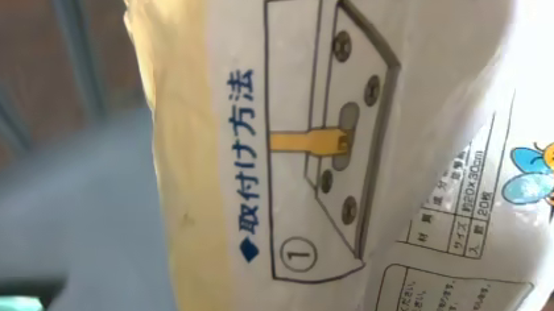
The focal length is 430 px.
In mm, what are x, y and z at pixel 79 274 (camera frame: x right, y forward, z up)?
(-99, 215, -60)

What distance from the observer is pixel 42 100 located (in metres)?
0.18

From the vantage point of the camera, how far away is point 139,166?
0.785ft

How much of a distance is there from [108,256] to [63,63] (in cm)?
10.3

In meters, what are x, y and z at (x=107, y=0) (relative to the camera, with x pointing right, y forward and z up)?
(-0.058, 0.150, 0.053)

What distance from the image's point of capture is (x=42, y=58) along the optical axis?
156 millimetres

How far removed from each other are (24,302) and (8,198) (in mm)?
53

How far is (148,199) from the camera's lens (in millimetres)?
236

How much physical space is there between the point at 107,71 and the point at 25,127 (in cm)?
4.2

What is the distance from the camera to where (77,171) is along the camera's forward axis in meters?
0.23

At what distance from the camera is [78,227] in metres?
0.22

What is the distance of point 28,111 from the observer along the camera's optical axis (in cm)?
17.8

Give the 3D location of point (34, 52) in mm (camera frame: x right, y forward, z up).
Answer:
(-83, 151, 36)

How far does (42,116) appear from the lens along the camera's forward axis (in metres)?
0.19

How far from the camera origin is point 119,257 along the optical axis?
8.77 inches

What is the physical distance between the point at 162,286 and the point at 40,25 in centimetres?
14.0
